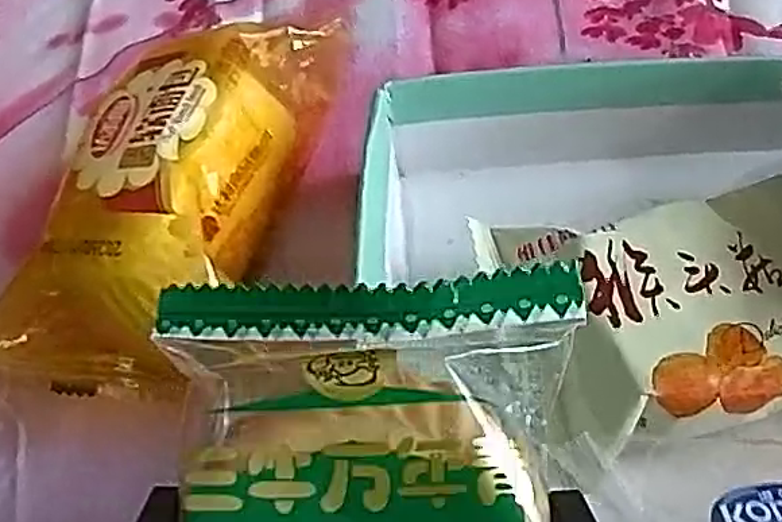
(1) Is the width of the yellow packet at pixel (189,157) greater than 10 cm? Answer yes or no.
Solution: no
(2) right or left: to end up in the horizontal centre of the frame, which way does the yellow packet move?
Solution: right
